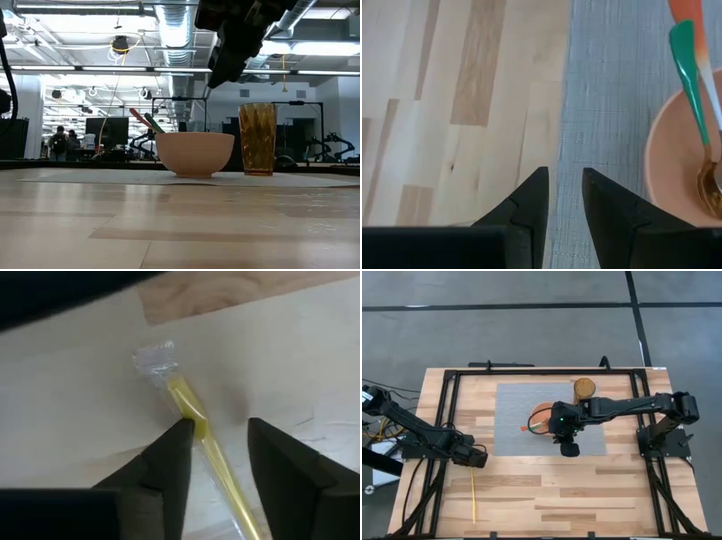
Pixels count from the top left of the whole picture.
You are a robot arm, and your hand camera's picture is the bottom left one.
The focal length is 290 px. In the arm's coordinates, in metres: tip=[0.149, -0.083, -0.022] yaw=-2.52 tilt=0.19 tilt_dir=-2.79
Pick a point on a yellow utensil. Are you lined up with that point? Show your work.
Yellow utensil: at (206, 446)
Going straight down, the gripper lands at: (220, 429)
Error right in the picture ≈ -0.005 m
Error up in the picture ≈ -0.007 m
Picture right, in the arm's axes = (cos(yaw), sin(yaw)) = (cos(-2.52), sin(-2.52)) = (-0.813, -0.582)
Picture up, in the arm's axes = (-sin(yaw), cos(yaw)) = (0.582, -0.813)
Move = error right × picture right + error up × picture up = -0.005 × (-0.813, -0.582) + (-0.007) × (0.582, -0.813) = (0.000, 0.009) m
Goal = tip + move = (0.149, -0.083) + (0.000, 0.009) = (0.149, -0.074) m
Distance to move = √(0.000² + 0.009²) = 0.009 m
Lined up (within 0.02 m)? 0.009 < 0.02, so yes
